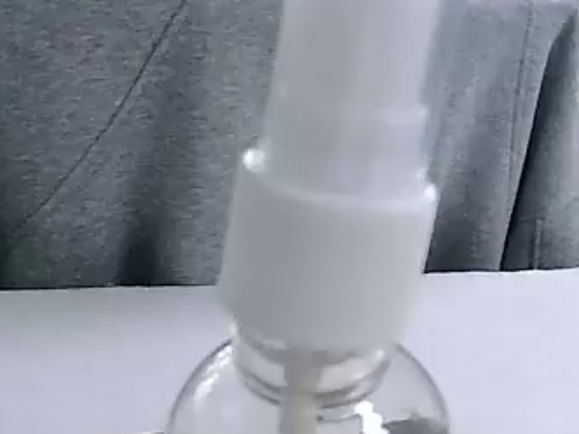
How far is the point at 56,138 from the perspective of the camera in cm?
44.3

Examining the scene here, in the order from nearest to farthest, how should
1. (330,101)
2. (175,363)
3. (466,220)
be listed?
(330,101) → (175,363) → (466,220)

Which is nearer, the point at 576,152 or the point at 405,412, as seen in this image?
the point at 405,412

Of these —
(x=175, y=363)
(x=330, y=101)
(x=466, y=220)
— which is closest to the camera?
(x=330, y=101)

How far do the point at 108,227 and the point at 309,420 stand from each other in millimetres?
393

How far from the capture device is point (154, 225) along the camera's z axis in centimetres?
46.9

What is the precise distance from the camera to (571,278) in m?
0.509

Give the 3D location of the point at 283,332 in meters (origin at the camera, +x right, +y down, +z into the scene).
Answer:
(-0.001, 0.012, 0.083)

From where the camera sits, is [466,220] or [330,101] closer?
[330,101]

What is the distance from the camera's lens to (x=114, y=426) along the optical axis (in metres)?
0.337

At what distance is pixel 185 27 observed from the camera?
43.0 cm

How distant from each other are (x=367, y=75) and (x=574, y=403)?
1.219 feet

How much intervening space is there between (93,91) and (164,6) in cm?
6.0

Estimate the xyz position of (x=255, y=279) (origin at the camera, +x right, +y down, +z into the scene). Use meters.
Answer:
(-0.004, 0.007, 0.083)

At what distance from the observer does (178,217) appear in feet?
1.532

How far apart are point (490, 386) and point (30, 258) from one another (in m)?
0.269

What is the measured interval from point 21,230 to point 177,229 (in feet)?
0.296

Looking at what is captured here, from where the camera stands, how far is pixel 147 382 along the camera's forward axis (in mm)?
365

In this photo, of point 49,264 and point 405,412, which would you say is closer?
point 405,412

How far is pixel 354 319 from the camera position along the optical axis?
3.20 inches

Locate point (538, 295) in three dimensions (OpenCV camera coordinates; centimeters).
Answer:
(15.0, 4.8, 48.6)

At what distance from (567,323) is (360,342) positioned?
414 millimetres

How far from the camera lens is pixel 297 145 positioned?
78 mm
